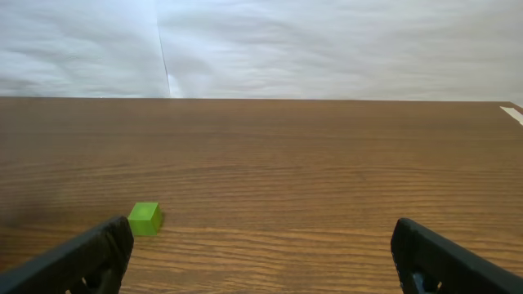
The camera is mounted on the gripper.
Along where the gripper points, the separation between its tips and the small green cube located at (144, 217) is 14.4cm.
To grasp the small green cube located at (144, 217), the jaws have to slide left.
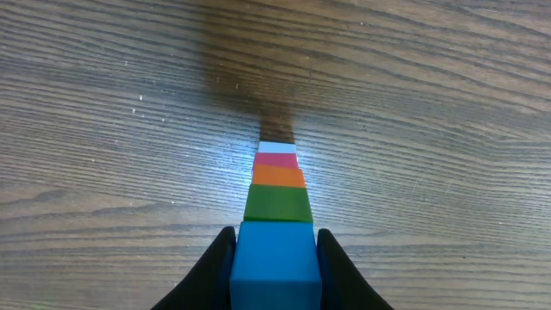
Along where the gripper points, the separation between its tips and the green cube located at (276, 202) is 1.4cm.
